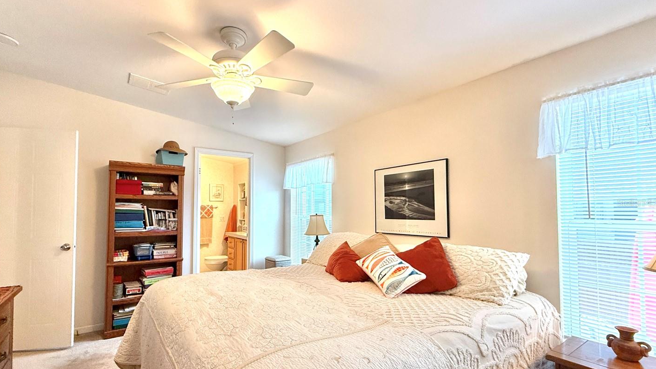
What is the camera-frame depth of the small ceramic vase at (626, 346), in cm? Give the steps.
Opposite edges: (615, 327), (640, 359)
Real size across the view ≈ 20.2 cm
Size in pixels = √((640 − 615)² + (359 − 327)²) = 41 px
Focal length ≈ 300 px
Distance from the camera = focal length × real size / size in pixels = 300 × 20.2 / 41 = 147.8 cm
